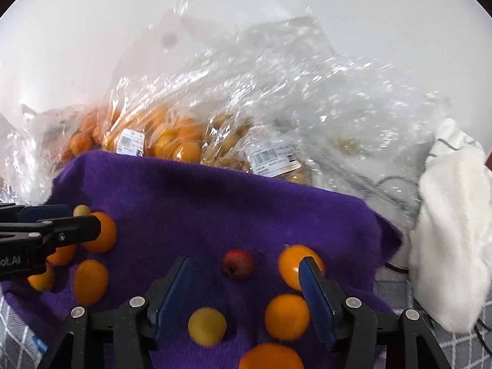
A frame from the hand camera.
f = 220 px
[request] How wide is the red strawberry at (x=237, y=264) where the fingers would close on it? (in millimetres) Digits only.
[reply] 24
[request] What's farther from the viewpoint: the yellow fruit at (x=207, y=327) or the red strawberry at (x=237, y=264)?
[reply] red strawberry
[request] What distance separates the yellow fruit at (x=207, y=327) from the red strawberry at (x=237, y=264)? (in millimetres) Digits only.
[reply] 52
